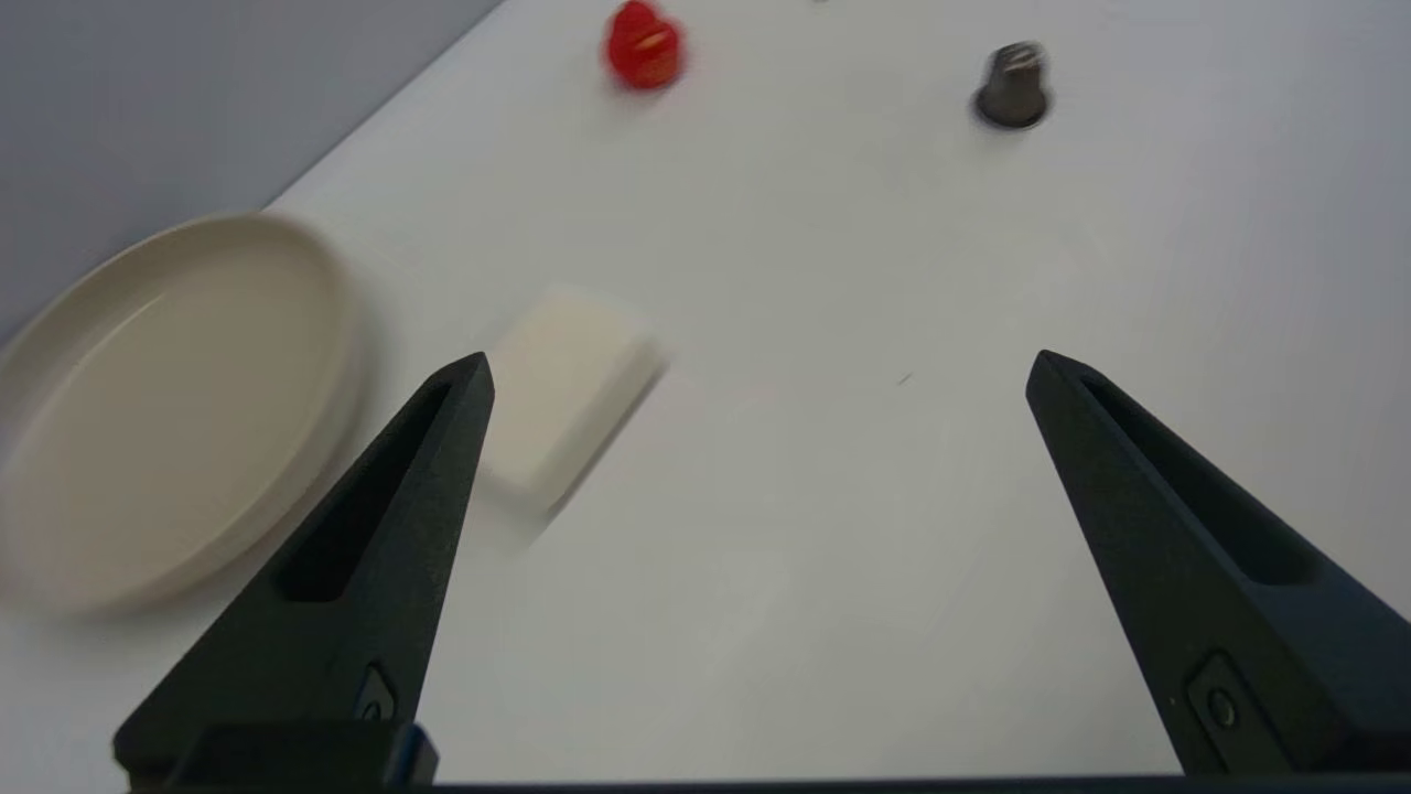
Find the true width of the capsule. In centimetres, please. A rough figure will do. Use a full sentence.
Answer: The width of the capsule is 3 centimeters.
